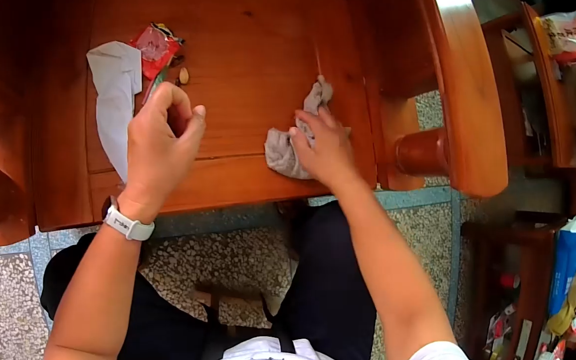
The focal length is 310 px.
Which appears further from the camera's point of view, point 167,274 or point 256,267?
point 256,267

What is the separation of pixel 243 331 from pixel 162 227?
1.257 ft

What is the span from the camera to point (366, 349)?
0.459 m

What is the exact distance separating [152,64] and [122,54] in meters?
0.052

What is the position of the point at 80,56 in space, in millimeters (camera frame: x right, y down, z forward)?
(-317, -204, 370)

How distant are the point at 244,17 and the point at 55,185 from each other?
16.20 inches

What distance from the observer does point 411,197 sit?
1.102 m

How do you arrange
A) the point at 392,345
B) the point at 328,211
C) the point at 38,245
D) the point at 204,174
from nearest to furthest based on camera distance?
the point at 392,345 < the point at 204,174 < the point at 328,211 < the point at 38,245

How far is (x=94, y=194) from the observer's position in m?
0.377

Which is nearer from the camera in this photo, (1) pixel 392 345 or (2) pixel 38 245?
(1) pixel 392 345

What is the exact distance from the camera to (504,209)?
1408mm

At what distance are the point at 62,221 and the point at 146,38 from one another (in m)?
0.304

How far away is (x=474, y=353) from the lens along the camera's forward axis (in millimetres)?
1252

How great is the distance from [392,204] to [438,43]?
76.0 centimetres

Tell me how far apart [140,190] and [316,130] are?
0.869ft

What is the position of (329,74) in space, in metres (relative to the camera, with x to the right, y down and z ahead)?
(0.076, -0.193, 0.531)

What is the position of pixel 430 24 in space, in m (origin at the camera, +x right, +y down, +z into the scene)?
(0.214, -0.239, 0.383)

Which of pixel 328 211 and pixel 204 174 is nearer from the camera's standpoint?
pixel 204 174

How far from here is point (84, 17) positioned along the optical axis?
0.371 metres

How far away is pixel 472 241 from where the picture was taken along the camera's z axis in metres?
1.261

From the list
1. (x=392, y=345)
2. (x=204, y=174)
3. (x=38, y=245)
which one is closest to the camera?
(x=392, y=345)

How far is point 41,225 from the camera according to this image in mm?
343

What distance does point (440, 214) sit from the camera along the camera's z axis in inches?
46.52
